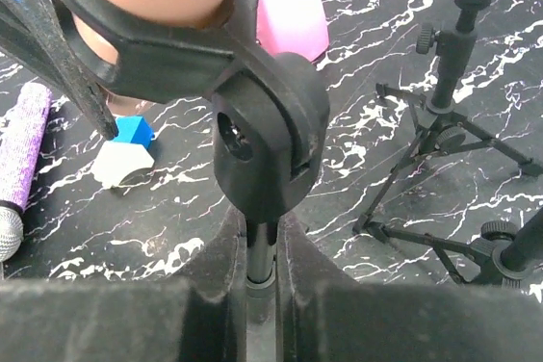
the pink block at (292, 25) lateral side relative to the gripper ... Right
the stand at (442, 126) offset left or right of the jaws ... Right 0.14 m
the stand at (442, 126) axial distance ahead of gripper ... 0.14 m
